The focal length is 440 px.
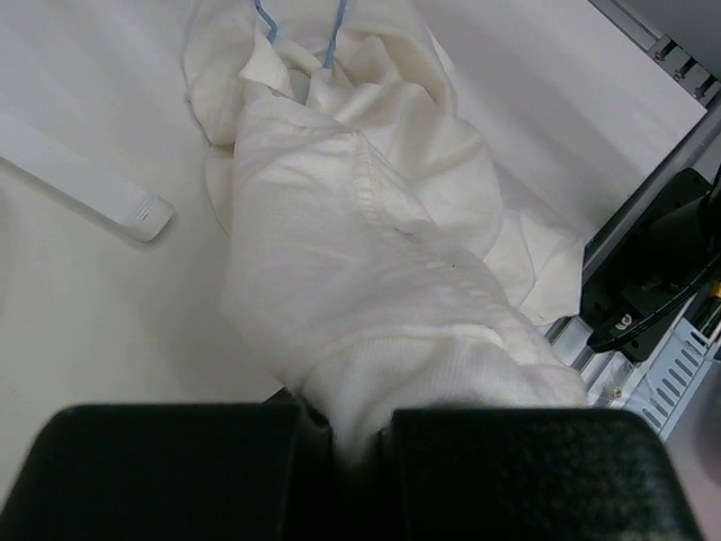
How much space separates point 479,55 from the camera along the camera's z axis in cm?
41.3

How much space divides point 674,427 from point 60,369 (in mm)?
432

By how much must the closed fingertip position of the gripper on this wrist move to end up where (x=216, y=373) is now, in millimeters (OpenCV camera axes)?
(-93, 46, 132)

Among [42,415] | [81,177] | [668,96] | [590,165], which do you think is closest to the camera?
[42,415]

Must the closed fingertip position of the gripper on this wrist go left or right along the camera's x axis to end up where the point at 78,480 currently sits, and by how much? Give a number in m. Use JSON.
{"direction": "left", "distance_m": 0.018}

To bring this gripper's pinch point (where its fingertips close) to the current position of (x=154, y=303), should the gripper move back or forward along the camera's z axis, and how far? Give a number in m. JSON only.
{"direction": "forward", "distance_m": 0.138}

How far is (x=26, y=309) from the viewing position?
0.27m

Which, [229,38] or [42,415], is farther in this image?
[229,38]

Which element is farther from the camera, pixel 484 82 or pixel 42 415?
pixel 484 82

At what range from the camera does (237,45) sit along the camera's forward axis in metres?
0.36

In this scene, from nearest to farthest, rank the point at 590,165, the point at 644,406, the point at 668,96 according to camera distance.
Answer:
the point at 644,406 → the point at 590,165 → the point at 668,96

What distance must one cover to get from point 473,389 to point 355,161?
12.2 cm

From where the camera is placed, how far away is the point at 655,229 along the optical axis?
35.5cm

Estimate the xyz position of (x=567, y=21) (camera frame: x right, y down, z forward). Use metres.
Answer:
(0.211, -0.262, 0.453)

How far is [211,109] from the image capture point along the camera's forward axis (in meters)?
0.34

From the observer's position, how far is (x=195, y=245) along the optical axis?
0.30 meters

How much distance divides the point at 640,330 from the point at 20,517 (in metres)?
0.39

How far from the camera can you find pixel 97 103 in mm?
323

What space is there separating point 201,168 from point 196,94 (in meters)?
0.07

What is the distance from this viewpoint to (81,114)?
31.8cm

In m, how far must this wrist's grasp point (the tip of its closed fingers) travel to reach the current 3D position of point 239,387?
0.16

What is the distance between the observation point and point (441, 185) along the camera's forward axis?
0.902ft

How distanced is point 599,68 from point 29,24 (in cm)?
50.5

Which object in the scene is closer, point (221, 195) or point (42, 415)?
point (42, 415)

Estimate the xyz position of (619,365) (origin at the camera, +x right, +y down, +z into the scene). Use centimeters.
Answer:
(19.8, 7.1, 34.0)

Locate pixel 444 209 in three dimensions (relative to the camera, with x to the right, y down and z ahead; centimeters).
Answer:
(5.0, -4.0, 27.4)

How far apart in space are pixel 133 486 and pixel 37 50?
16.40 inches
